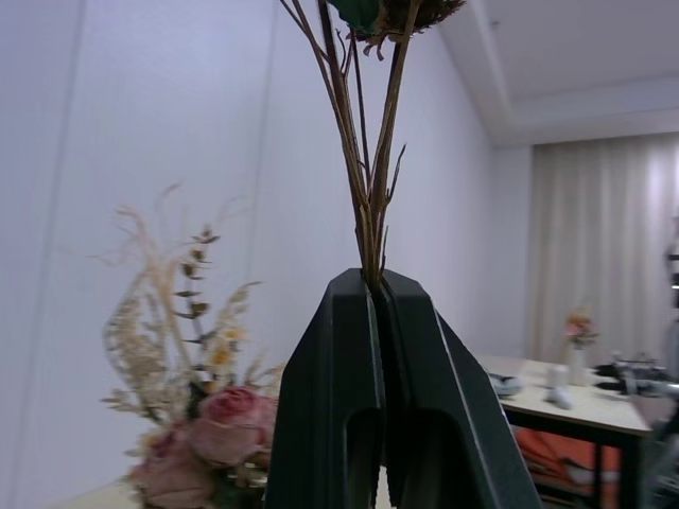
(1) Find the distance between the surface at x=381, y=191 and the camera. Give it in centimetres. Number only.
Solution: 9.4
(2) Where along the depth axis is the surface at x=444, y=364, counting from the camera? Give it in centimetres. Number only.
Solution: 6.5
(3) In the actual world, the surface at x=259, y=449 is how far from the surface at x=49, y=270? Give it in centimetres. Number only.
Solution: 38.8
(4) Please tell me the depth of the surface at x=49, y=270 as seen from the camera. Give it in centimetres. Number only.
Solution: 48.1
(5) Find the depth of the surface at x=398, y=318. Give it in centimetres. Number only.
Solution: 7.2
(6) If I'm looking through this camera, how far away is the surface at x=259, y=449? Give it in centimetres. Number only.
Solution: 24.5
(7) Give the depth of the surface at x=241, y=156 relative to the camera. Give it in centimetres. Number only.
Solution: 73.5
